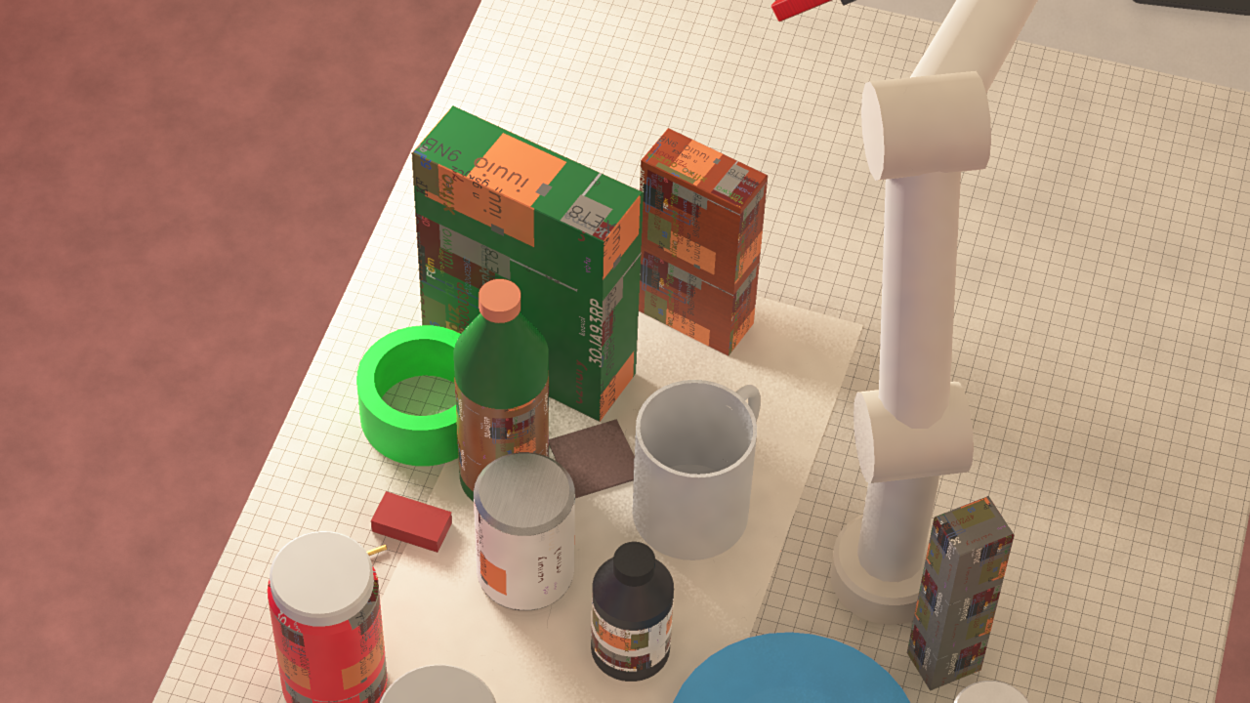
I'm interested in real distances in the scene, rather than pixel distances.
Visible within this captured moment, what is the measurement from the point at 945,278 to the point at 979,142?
0.365ft

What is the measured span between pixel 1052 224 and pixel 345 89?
1.479m

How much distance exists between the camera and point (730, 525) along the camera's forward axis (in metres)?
2.018

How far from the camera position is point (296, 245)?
3.350 metres

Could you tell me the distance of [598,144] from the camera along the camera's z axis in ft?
7.540

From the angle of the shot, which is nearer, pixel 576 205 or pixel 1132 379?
pixel 576 205

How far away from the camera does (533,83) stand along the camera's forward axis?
2.341 meters

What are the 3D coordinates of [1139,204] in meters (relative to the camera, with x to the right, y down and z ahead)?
(0.439, -0.125, 2.270)

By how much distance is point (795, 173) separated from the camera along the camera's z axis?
228.3 centimetres

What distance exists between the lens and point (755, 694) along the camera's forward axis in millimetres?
1961

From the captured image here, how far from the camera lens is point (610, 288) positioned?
1.998 m

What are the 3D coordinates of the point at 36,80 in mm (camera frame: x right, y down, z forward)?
(-777, -358, 3514)

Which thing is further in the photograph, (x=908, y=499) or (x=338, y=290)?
(x=338, y=290)

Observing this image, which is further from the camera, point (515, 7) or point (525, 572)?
point (515, 7)

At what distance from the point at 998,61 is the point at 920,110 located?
0.116 meters

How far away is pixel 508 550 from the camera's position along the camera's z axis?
76.33 inches

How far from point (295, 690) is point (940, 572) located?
1.538 ft
